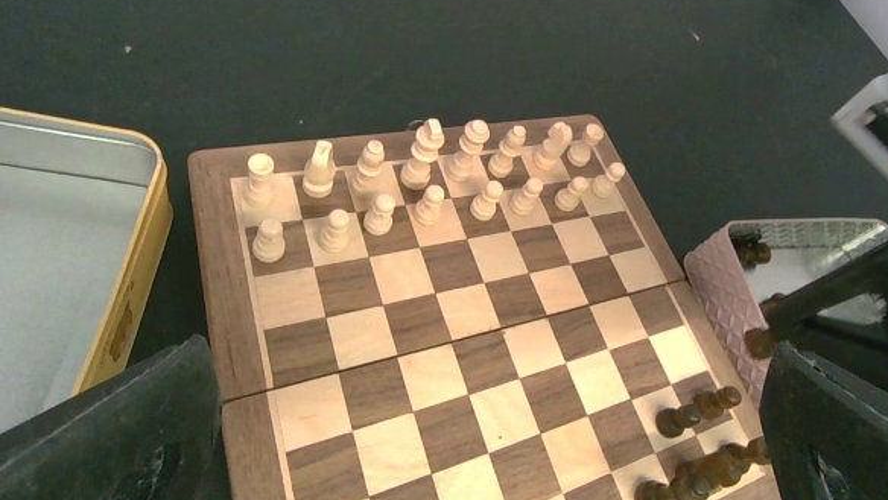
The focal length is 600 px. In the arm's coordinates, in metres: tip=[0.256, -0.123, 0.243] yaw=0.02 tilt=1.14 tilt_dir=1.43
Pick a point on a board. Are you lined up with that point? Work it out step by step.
Board: at (514, 429)
Where the gripper would land if lowered vertically: below the image
Gap right in the image ~ 0.084 m
Gap up in the image ~ 0.054 m
Image right, in the arm's axes = (cos(yaw), sin(yaw)) = (cos(0.02), sin(0.02)) = (1.000, 0.020)
Image up, in the arm's axes = (-sin(yaw), cos(yaw)) = (-0.020, 1.000)
Move = gap right * image right + gap up * image up = 0.084 * (1.000, 0.020) + 0.054 * (-0.020, 1.000) = (0.083, 0.056) m
New position = tip + move = (0.256, -0.123) + (0.083, 0.056) = (0.339, -0.067) m
Length of the move = sqrt(0.083**2 + 0.056**2) = 0.100 m
Lined up (within 0.02 m)? 0.100 >= 0.02, so no
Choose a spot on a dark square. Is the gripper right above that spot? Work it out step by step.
Dark square: at (298, 347)
Where the gripper would land if lowered vertically: below the image
Gap right in the image ~ -0.030 m
Gap up in the image ~ 0.082 m
Image right, in the arm's axes = (cos(yaw), sin(yaw)) = (cos(0.02), sin(0.02)) = (1.000, 0.020)
Image up, in the arm's axes = (-sin(yaw), cos(yaw)) = (-0.020, 1.000)
Move = gap right * image right + gap up * image up = -0.030 * (1.000, 0.020) + 0.082 * (-0.020, 1.000) = (-0.032, 0.081) m
New position = tip + move = (0.256, -0.123) + (-0.032, 0.081) = (0.224, -0.042) m
Length of the move = sqrt((-0.032)**2 + 0.081**2) = 0.087 m
Lined up (within 0.02 m)? 0.087 >= 0.02, so no
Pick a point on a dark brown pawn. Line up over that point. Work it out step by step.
Dark brown pawn: at (671, 421)
Where the gripper would land if lowered vertically: below the image
Gap right in the image ~ 0.171 m
Gap up in the image ~ 0.064 m
Image right, in the arm's axes = (cos(yaw), sin(yaw)) = (cos(0.02), sin(0.02)) = (1.000, 0.020)
Image up, in the arm's axes = (-sin(yaw), cos(yaw)) = (-0.020, 1.000)
Move = gap right * image right + gap up * image up = 0.171 * (1.000, 0.020) + 0.064 * (-0.020, 1.000) = (0.170, 0.067) m
New position = tip + move = (0.256, -0.123) + (0.170, 0.067) = (0.426, -0.056) m
Length of the move = sqrt(0.170**2 + 0.067**2) = 0.183 m
Already lined up (within 0.02 m)? 0.183 >= 0.02, so no
